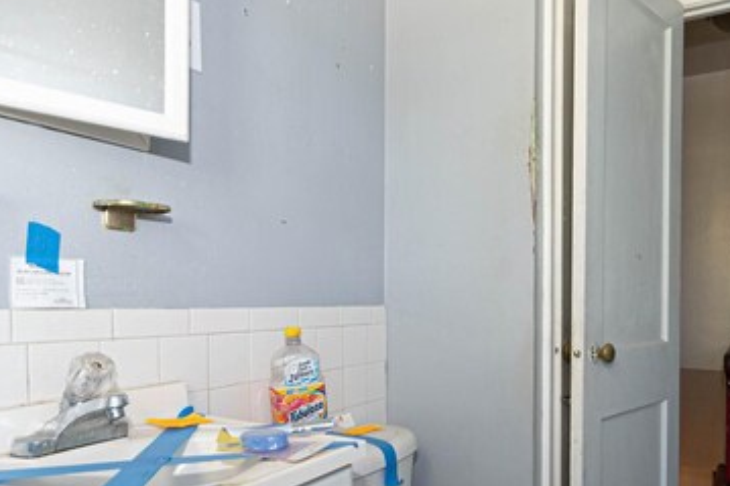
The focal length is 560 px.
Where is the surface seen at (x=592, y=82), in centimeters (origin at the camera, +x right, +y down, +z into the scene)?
(58, -40, 143)

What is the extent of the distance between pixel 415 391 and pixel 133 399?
0.81 metres

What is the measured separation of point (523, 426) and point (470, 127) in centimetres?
80

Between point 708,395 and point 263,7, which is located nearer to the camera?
point 263,7

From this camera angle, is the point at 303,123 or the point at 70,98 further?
the point at 303,123

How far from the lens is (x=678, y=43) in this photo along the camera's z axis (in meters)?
1.80

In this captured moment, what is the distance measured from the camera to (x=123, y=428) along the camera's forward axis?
89 centimetres

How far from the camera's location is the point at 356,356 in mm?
1524

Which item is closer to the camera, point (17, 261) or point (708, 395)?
point (17, 261)

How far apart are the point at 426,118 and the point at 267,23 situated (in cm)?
50

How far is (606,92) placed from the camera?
1.49 meters

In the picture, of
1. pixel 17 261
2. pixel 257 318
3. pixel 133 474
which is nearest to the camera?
pixel 133 474

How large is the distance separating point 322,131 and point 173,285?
588 millimetres

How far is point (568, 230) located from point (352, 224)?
1.90ft

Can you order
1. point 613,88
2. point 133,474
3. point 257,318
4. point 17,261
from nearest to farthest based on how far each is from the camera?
point 133,474
point 17,261
point 257,318
point 613,88

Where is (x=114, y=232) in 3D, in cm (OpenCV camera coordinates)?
(-44, -1, 103)

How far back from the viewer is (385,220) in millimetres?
1661

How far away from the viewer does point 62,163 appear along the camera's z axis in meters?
0.97

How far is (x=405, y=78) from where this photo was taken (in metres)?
1.67

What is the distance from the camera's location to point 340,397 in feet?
4.78

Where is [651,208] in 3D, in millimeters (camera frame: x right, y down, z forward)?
(857, -99, 1640)

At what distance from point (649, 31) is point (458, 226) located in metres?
0.83

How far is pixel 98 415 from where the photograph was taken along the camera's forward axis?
0.85 metres
